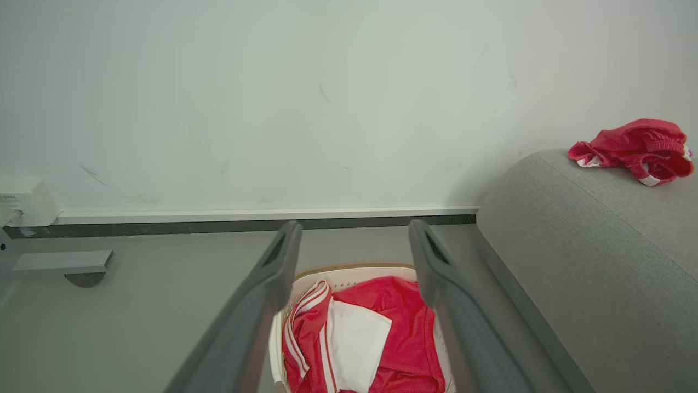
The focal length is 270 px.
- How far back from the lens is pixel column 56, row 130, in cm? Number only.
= 48.0
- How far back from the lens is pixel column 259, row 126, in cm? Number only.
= 56.0
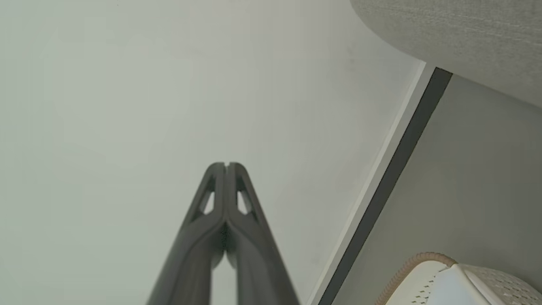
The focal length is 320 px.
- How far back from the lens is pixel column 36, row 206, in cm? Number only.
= 58.8
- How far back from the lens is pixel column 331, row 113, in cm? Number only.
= 62.9
